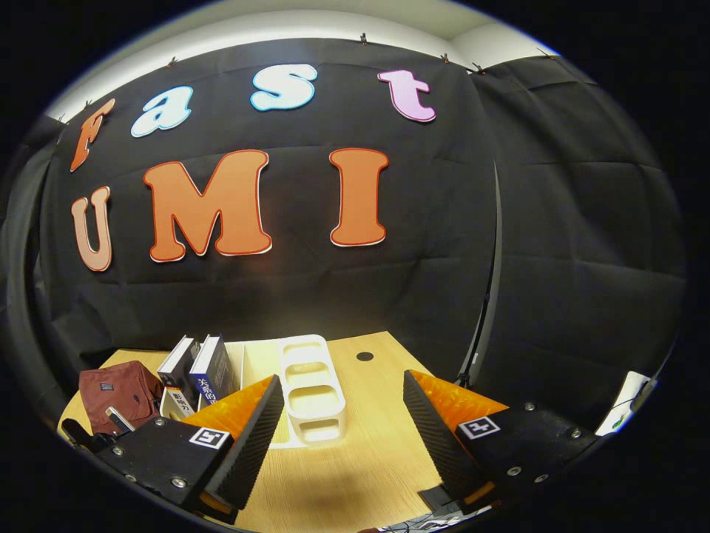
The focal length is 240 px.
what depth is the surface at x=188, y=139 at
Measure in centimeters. 43.4 centimeters
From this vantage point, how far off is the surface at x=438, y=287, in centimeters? 82.5 centimeters
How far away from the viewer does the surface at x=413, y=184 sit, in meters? 0.672 meters
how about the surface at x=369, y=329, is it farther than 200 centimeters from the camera no
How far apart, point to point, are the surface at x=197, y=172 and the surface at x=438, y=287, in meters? 0.874 meters
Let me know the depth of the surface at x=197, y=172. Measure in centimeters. 47.4 centimeters
